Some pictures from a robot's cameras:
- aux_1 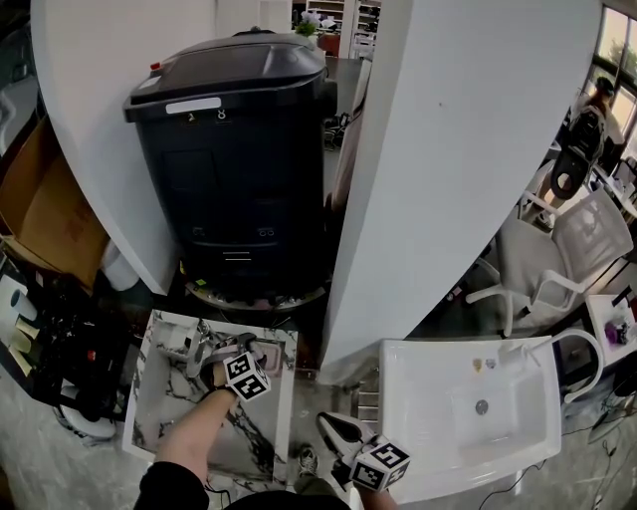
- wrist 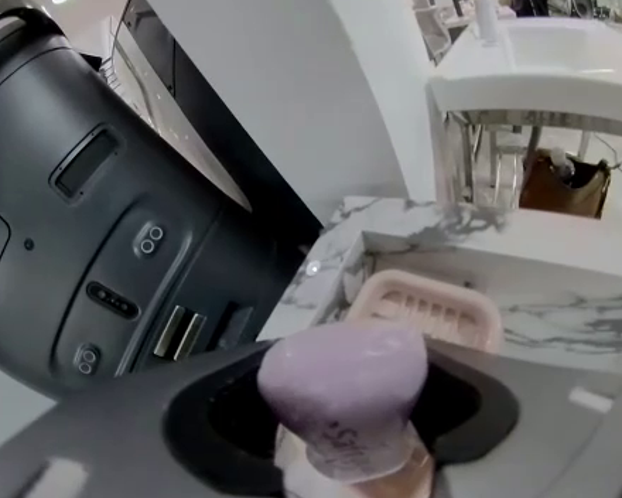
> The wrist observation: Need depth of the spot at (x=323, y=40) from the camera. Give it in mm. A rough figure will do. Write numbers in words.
one hundred thirty-two millimetres
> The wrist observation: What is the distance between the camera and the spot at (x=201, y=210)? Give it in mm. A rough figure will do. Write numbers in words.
three hundred eighty-eight millimetres
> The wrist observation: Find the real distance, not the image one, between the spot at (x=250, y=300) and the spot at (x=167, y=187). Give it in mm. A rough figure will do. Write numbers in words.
two hundred eighty millimetres
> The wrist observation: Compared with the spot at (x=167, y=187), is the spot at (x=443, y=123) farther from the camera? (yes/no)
no
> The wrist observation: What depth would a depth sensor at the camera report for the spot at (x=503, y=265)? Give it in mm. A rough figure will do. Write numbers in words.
eighty-two millimetres
